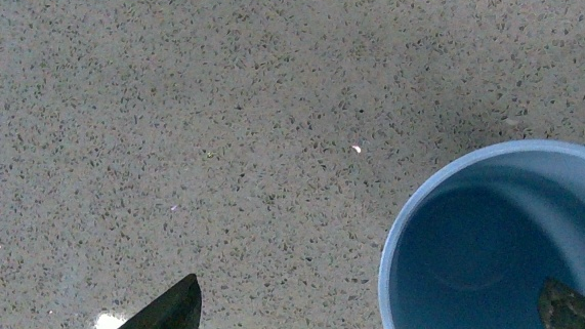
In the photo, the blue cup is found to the right of the gripper.
